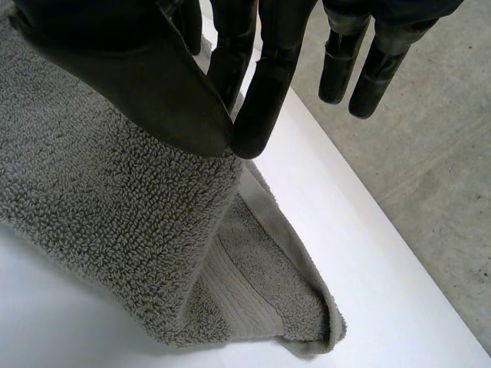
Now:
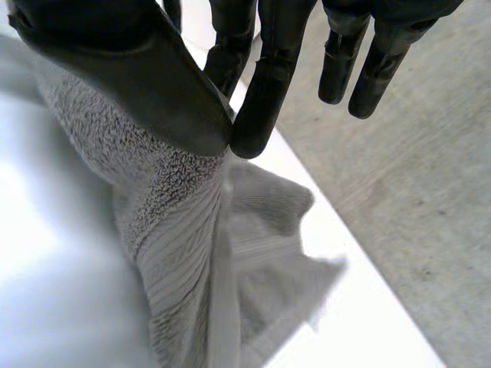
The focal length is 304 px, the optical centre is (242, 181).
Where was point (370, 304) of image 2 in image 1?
[422, 307]
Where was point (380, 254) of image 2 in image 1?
[428, 251]
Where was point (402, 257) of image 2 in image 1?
[454, 256]
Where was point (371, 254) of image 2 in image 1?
[418, 252]
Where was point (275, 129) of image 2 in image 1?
[312, 116]
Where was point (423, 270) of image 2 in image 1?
[480, 271]
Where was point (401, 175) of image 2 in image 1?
[455, 167]
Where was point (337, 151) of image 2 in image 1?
[380, 140]
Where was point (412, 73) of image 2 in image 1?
[472, 53]
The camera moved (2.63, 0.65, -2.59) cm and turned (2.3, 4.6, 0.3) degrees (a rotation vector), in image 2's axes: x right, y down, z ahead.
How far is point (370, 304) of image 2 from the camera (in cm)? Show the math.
Match in image 1: (422, 307)
Lens distortion: small
Without the rotation = (422, 307) rotated by (-2.3, -4.6, -0.3) degrees = (394, 315)
Disparity in x = 394 - 370 = 24 px
Pixels from centre = 394 - 242 = 152 px
Depth = (focal length * move right - pixels from centre * move ahead) / disparity = (304 * 2.63 - 152 * (-2.59)) / 24 = (799.52 - (-393.68)) / 24 = 1193.2 / 24 = 49.7 cm
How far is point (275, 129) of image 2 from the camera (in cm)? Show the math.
Match in image 1: (312, 116)
Lens distortion: small
Without the rotation = (312, 116) rotated by (-2.3, -4.6, -0.3) degrees = (286, 129)
Disparity in x = 286 - 275 = 11 px
Pixels from centre = 286 - 242 = 44 px
Depth = (focal length * move right - pixels from centre * move ahead) / disparity = (304 * 2.63 - 44 * (-2.59)) / 11 = (799.52 - (-113.96)) / 11 = 913.48 / 11 = 83.0 cm
